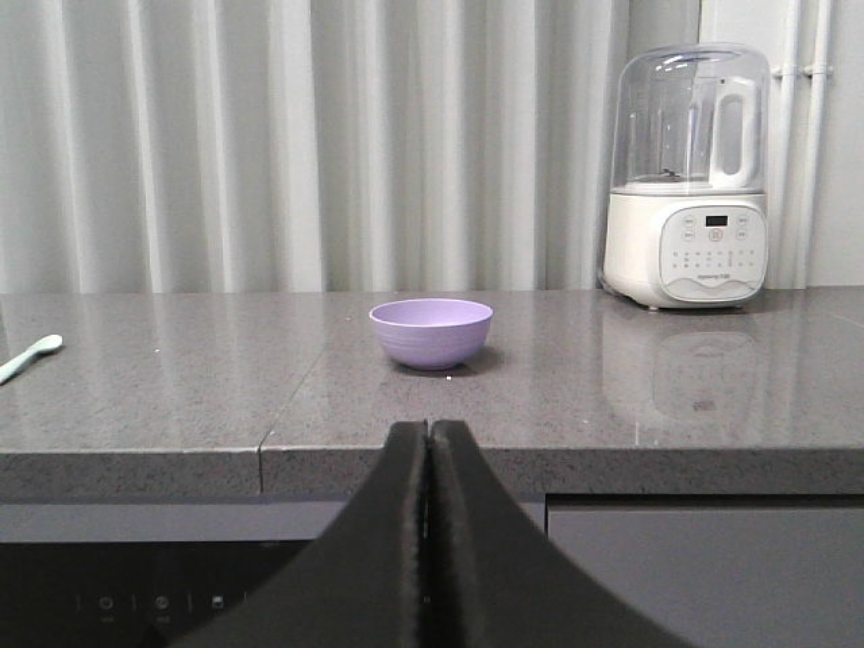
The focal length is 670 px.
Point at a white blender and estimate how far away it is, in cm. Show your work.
Position in the image: (685, 226)
Opposite edges: (684, 307), (686, 46)
Size in pixels = sqrt((686 - 684)^2 + (307 - 46)^2) = 261 px
Actual size ≈ 35.9 cm
Distance from the camera = focal length * actual size / size in pixels = 670 * 35.9 / 261 = 92.2 cm
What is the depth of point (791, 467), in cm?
52.0
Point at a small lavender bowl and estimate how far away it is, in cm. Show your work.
Position in the image: (429, 334)
Opposite edges: (375, 334), (486, 334)
Size in pixels = 486 - 375 = 111 px
Actual size ≈ 11.4 cm
Distance from the camera = focal length * actual size / size in pixels = 670 * 11.4 / 111 = 68.8 cm
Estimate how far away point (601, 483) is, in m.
0.53
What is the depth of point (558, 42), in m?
1.10
